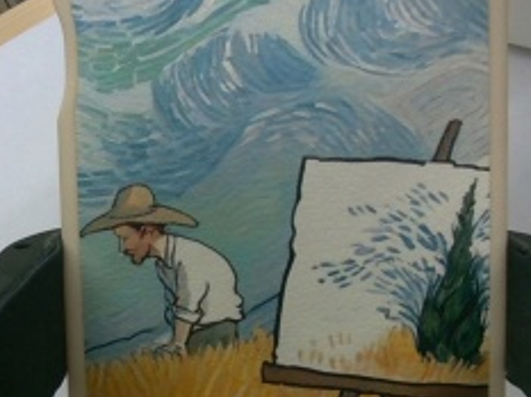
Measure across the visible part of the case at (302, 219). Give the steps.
Actual size: about 7.2 cm
Opposite edges: (62, 219), (504, 219)
Apparent size = 504 - 62 = 442 px
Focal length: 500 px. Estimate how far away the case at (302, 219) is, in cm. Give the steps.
Distance from the camera = focal length * actual size / apparent size = 500 * 7.2 / 442 = 8.1 cm
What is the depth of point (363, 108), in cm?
7.8
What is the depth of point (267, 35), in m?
0.078
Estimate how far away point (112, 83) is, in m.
0.080
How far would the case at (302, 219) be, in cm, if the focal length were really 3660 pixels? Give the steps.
Distance from the camera = focal length * actual size / apparent size = 3660 * 7.2 / 442 = 59.6 cm
